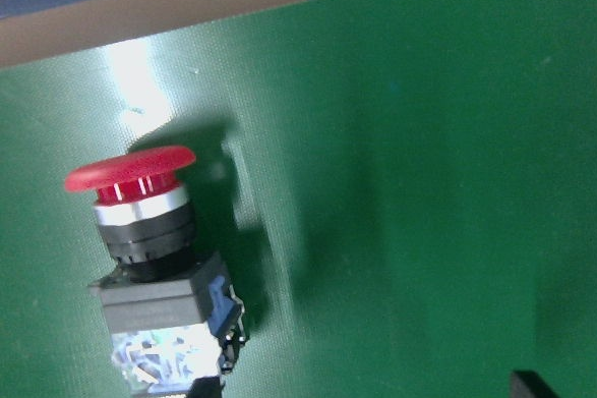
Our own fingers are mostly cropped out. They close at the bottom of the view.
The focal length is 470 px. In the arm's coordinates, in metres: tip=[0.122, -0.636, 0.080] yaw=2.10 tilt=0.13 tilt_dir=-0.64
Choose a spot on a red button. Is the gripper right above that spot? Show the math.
Red button: at (129, 177)
Spot straight below the gripper: (363, 368)
Gap right in the image: about -0.067 m
Gap up in the image: about 0.072 m
Image right, in the arm's axes = (cos(yaw), sin(yaw)) = (cos(2.10), sin(2.10)) = (-0.505, 0.863)
Image up, in the arm's axes = (-sin(yaw), cos(yaw)) = (-0.863, -0.505)
Move = gap right * image right + gap up * image up = -0.067 * (-0.505, 0.863) + 0.072 * (-0.863, -0.505) = (-0.028, -0.094) m
Goal = tip + move = (0.122, -0.636) + (-0.028, -0.094) = (0.094, -0.730) m
Distance to move = sqrt((-0.028)^2 + (-0.094)^2) = 0.098 m
Lined up (within 0.02 m)? 0.098 >= 0.02, so no
